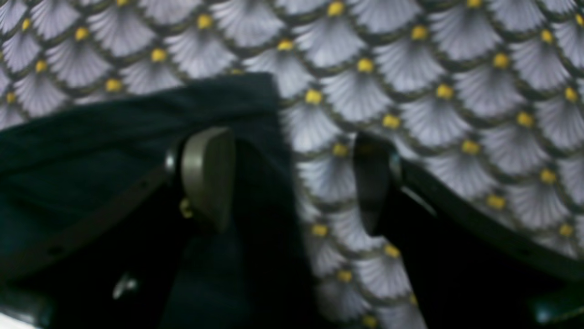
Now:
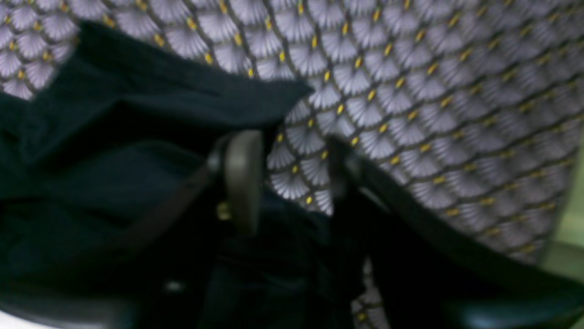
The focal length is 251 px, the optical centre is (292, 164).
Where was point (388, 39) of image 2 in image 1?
[519, 106]
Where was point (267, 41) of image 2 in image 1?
[312, 127]
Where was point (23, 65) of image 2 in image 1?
out of view
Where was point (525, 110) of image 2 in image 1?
out of view
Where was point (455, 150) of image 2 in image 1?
out of view
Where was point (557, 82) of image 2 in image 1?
out of view
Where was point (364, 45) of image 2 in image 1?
[476, 119]
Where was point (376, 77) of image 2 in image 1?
[498, 172]
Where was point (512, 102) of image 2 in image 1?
out of view
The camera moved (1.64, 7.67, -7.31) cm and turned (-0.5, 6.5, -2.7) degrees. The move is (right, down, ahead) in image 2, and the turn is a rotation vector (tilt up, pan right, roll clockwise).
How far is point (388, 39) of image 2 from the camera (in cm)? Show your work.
Same point in image 1: (519, 106)
Lens distortion: small
With the camera's turn undone = (519, 106) rotated by (0.5, -6.5, 2.7) degrees = (474, 118)
Shift in x = 474 - 388 = 86 px
Pixels from centre = 474 - 292 = 182 px
Depth = (focal length × move right - pixels from centre × move ahead) / shift = (251 × 1.64 - 182 × (-7.31)) / 86 = (411.64 - (-1330.42)) / 86 = 1742.06 / 86 = 20.3 cm
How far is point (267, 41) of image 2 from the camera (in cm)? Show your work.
Same point in image 1: (312, 127)
Lens distortion: small
With the camera's turn undone = (312, 127) rotated by (0.5, -6.5, 2.7) degrees = (285, 125)
Shift in y = 125 - 41 = 84 px
Pixels from centre = 125 - 164 = -39 px
Depth = (focal length × move down - pixels from centre × move ahead) / shift = (251 × 7.67 - (-39) × (-7.31)) / 84 = (1925.17 - 285.09) / 84 = 1640.08 / 84 = 19.5 cm
